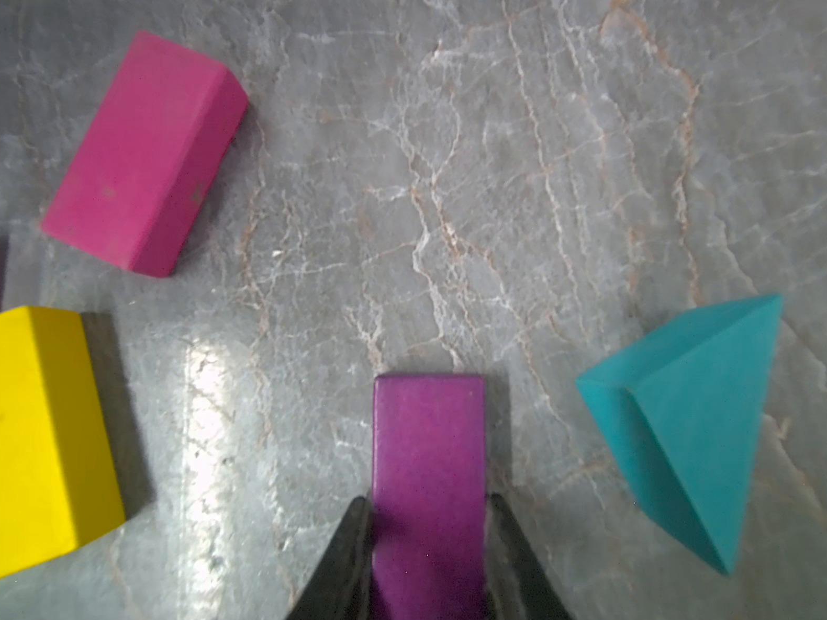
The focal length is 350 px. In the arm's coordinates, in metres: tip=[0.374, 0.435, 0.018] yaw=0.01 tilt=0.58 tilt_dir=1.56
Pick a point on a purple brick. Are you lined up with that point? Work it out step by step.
Purple brick: at (427, 435)
Going straight down, the gripper lands at: (428, 513)
Error right in the picture ≈ -0.001 m
Error up in the picture ≈ 0.021 m
Picture right, in the arm's axes = (cos(yaw), sin(yaw)) = (cos(0.01), sin(0.01)) = (1.000, 0.010)
Picture up, in the arm's axes = (-sin(yaw), cos(yaw)) = (-0.010, 1.000)
Move = error right × picture right + error up × picture up = -0.001 × (1.000, 0.010) + 0.021 × (-0.010, 1.000) = (-0.001, 0.021) m
Goal = tip + move = (0.374, 0.435) + (-0.001, 0.021) = (0.373, 0.456) m
Length of the move = √((-0.001)² + 0.021²) = 0.021 m
Lined up (within 0.02 m)? 0.021 ≥ 0.02, so no
